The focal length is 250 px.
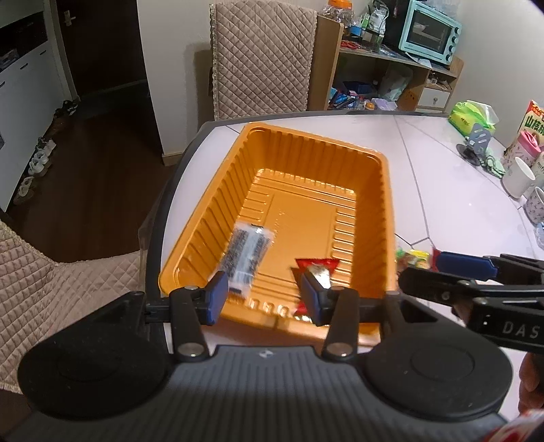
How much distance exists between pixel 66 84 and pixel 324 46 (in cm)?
263.8

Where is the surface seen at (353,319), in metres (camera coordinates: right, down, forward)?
(0.029, 0.035, 0.076)

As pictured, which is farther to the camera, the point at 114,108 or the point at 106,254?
the point at 114,108

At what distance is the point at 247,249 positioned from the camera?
280 millimetres

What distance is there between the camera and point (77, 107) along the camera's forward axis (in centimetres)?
194.7

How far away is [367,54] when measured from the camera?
818 mm

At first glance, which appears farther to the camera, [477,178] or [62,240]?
[62,240]

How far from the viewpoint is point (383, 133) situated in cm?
50.5

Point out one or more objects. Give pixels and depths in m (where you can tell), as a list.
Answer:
- carton (534,119)
- green pack (473,116): 0.524 m
- red wrapped snack (318,270)
- orange ribbed tray (384,190): 0.295 m

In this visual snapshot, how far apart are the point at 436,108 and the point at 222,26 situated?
1.239 meters

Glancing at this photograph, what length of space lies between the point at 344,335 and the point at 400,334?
0.017m

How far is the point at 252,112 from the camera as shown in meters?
1.071

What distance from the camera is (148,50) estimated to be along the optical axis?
909 millimetres

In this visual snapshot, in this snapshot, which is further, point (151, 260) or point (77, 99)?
point (77, 99)

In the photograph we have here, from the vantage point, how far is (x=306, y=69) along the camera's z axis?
974 mm

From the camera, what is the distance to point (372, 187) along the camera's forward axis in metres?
0.333

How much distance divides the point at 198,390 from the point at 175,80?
1341 mm

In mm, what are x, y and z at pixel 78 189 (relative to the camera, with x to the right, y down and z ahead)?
(-1216, -164, 1309)
